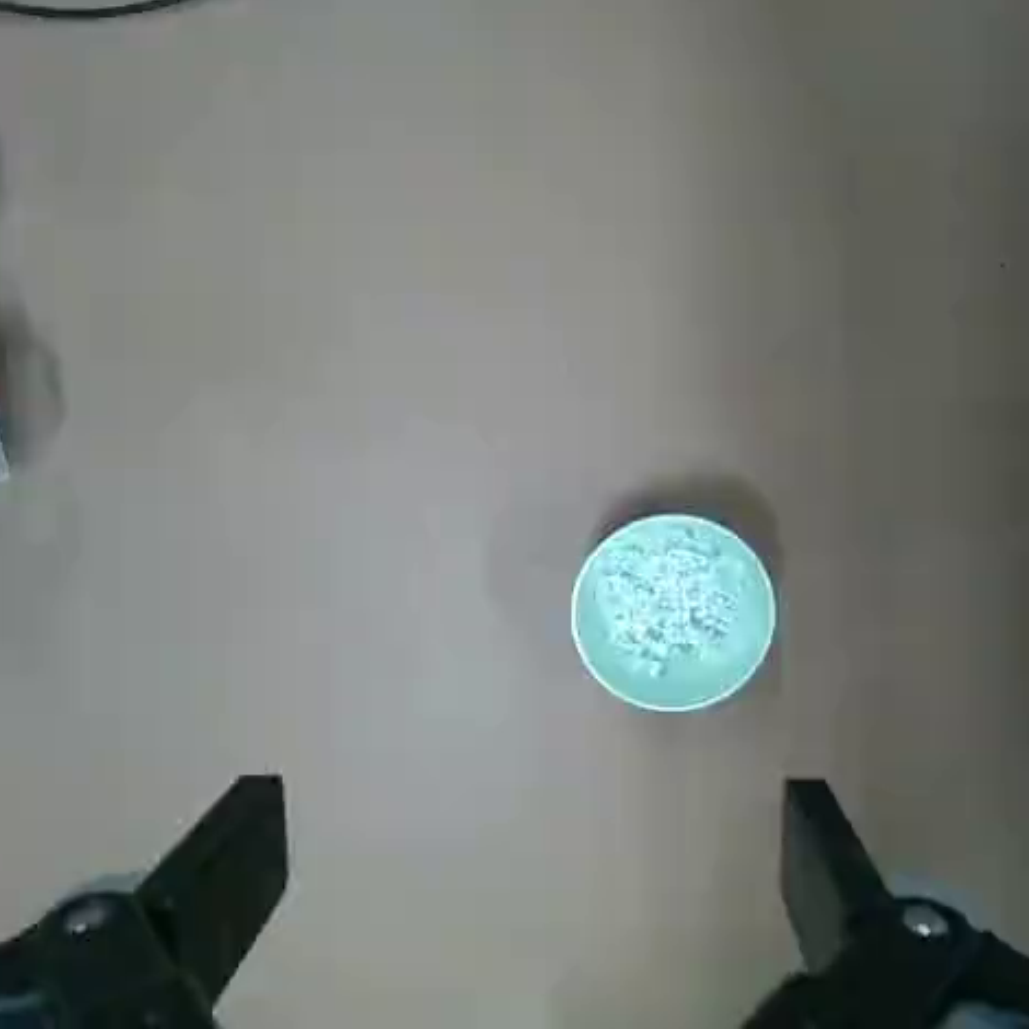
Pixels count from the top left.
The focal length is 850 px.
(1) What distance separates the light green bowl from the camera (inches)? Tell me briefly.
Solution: The depth is 23.5 inches.
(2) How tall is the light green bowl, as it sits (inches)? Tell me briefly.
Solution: Its top is 1.7 inches up.
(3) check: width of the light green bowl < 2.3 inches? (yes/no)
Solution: no
